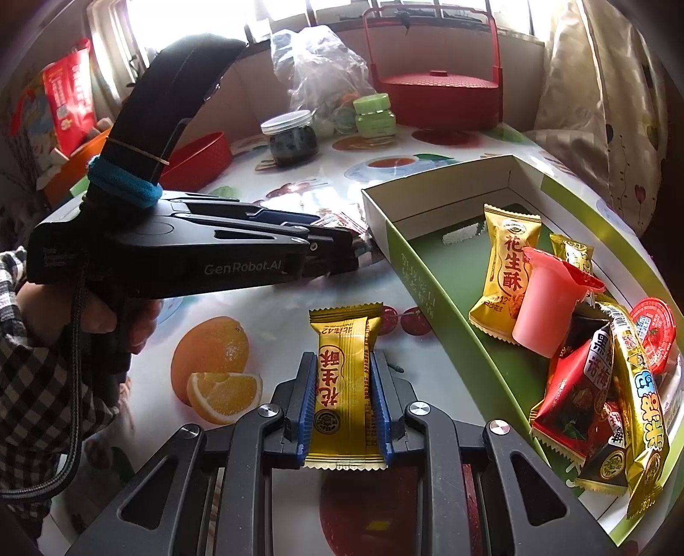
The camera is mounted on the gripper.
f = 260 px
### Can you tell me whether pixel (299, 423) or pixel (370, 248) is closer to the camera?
pixel (299, 423)

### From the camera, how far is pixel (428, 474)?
5.1 cm

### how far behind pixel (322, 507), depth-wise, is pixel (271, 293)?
8.5 cm

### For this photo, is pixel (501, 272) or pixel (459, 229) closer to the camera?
pixel (501, 272)

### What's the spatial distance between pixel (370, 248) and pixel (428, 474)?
14.6 cm

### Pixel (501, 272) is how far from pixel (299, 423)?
11.5 cm

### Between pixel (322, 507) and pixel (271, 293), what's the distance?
13.3 cm

